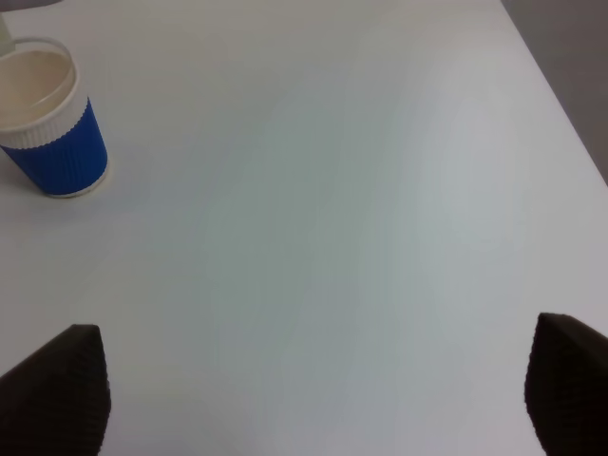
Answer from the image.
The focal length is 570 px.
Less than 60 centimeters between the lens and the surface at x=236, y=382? Yes
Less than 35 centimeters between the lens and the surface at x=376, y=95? No
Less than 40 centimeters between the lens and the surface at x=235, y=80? No
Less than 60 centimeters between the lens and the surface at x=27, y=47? Yes
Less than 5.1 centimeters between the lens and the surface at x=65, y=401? No
